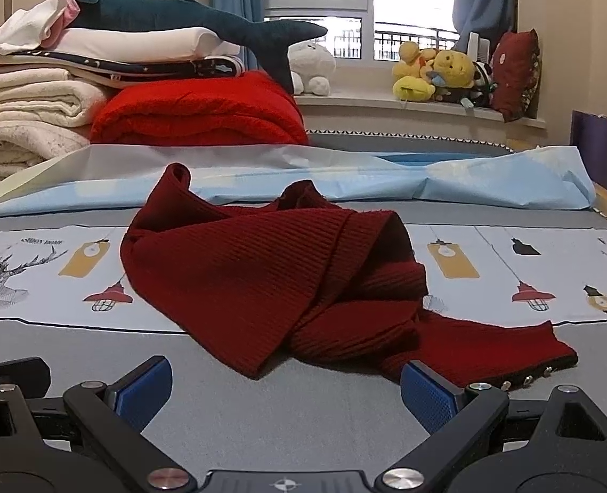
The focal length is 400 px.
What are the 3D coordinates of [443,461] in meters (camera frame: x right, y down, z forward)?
(0.025, 0.037, 0.059)

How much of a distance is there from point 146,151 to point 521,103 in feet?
4.44

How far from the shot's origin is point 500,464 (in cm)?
5.5

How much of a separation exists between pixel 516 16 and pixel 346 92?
1.10 meters

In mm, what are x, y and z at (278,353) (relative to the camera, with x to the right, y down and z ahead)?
(-26, 116, 424)

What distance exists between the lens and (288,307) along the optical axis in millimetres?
424

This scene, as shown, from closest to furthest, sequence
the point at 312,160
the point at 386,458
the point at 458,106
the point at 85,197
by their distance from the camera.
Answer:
the point at 386,458, the point at 85,197, the point at 312,160, the point at 458,106

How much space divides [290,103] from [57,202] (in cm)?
65.7

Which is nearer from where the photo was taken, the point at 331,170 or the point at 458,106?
the point at 331,170

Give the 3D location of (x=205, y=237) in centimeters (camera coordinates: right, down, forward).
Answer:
(-12.1, -1.1, 48.7)

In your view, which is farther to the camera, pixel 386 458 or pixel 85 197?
pixel 85 197

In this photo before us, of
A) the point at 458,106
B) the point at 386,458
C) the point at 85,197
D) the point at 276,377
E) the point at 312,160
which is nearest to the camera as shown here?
the point at 386,458

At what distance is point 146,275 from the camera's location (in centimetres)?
53.3

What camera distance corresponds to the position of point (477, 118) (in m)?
1.40

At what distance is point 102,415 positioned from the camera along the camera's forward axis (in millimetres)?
70

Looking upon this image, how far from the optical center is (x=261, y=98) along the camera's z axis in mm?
943

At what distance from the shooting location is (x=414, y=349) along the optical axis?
1.249ft

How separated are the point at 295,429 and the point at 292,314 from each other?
125 millimetres

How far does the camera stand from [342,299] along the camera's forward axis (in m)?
0.43

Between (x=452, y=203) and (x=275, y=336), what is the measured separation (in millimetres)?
600

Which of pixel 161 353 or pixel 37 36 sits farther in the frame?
pixel 37 36

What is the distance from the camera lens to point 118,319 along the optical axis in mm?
468
